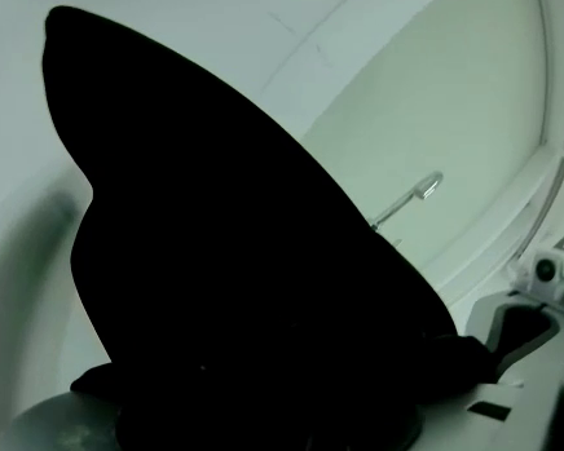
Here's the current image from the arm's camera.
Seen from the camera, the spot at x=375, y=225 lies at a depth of 44 cm.
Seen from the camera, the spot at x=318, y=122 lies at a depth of 46 cm.
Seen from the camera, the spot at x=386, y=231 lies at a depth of 86 cm.
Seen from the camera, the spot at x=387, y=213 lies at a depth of 43 cm.
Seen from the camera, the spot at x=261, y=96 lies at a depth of 26 cm.
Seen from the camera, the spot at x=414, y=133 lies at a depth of 57 cm.
